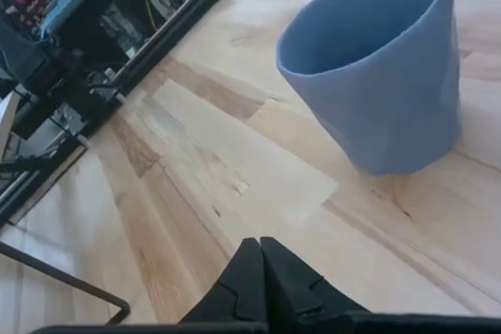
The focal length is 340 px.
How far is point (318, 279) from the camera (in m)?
0.075
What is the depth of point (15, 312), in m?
0.433
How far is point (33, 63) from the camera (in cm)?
56.9
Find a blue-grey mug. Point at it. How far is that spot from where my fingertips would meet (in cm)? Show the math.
Where the fingertips would meet: pixel (252, 250), depth ≈ 10.9 cm
Blue-grey mug: pixel (399, 85), depth ≈ 16.3 cm
Ahead = object depth - fingertip depth = 16.3 - 10.9 = 5.4 cm
Right of the fingertips ≈ 7.6 cm
Down from the fingertips ≈ -7.0 cm
Straight-line distance = √(ahead² + right² + down²) = √(5.4² + 7.6² + (-7.0)²) = 11.7 cm
